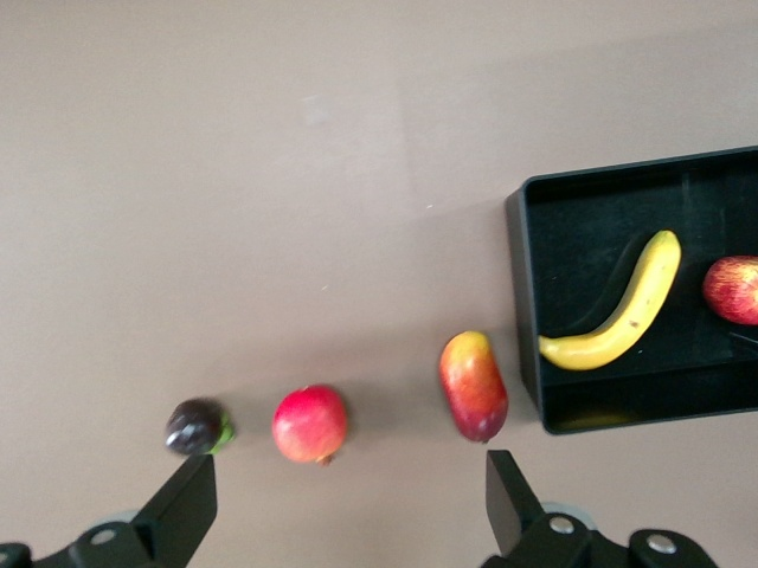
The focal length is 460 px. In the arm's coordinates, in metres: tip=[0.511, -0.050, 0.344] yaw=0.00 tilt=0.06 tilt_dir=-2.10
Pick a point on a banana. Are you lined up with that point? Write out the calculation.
Banana: at (593, 349)
Going straight down, the gripper lands at: (383, 299)
Offset right in the image ≈ 0.219 m
Offset up in the image ≈ -0.050 m
Image right, in the arm's axes = (cos(yaw), sin(yaw)) = (cos(0.00), sin(0.00)) = (1.000, 0.000)
Image up, in the arm's axes = (-sin(yaw), cos(yaw)) = (0.000, 1.000)
Move = offset right * image right + offset up * image up = 0.219 * (1.000, 0.000) + (-0.050) * (0.000, 1.000) = (0.219, -0.050) m
Goal = tip + move = (0.511, -0.050) + (0.219, -0.050) = (0.730, -0.100) m
Distance to move = sqrt(0.219^2 + (-0.050)^2) = 0.225 m
Lined up (within 0.02 m)? 0.225 >= 0.02, so no
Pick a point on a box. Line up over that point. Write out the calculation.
Box: at (580, 225)
Going straight down, the gripper lands at: (383, 299)
Offset right in the image ≈ 0.216 m
Offset up in the image ≈ 0.077 m
Image right, in the arm's axes = (cos(yaw), sin(yaw)) = (cos(0.00), sin(0.00)) = (1.000, 0.000)
Image up, in the arm's axes = (-sin(yaw), cos(yaw)) = (0.000, 1.000)
Move = offset right * image right + offset up * image up = 0.216 * (1.000, 0.000) + 0.077 * (0.000, 1.000) = (0.216, 0.077) m
Goal = tip + move = (0.511, -0.050) + (0.216, 0.077) = (0.727, 0.027) m
Distance to move = sqrt(0.216^2 + 0.077^2) = 0.229 m
Already lined up (within 0.02 m)? 0.229 >= 0.02, so no
